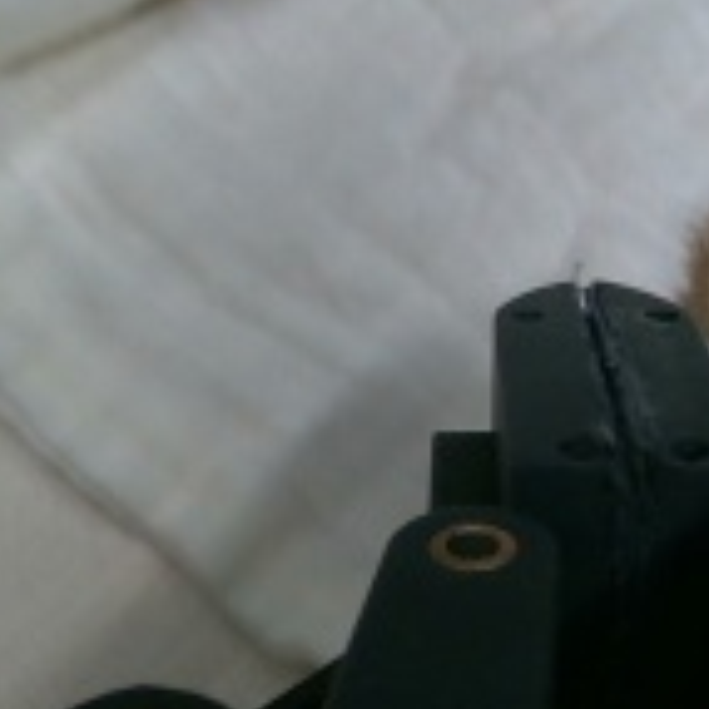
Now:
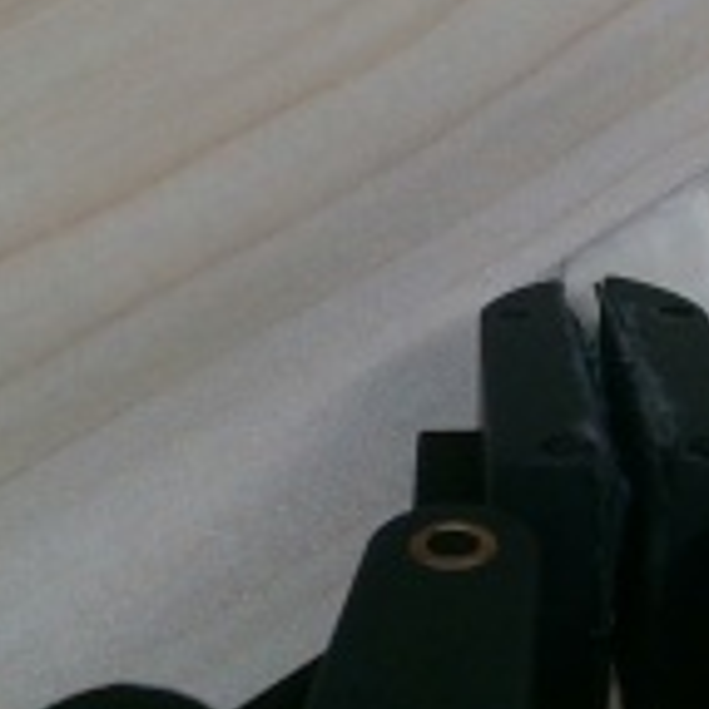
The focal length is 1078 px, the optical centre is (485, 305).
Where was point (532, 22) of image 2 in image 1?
out of view
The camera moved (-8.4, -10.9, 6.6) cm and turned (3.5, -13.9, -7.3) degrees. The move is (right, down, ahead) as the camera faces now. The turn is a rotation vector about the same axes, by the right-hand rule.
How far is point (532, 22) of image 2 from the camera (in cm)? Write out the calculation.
Same point in image 1: out of view, so can't triangulate
Estimated depth ≈ 13.7 cm
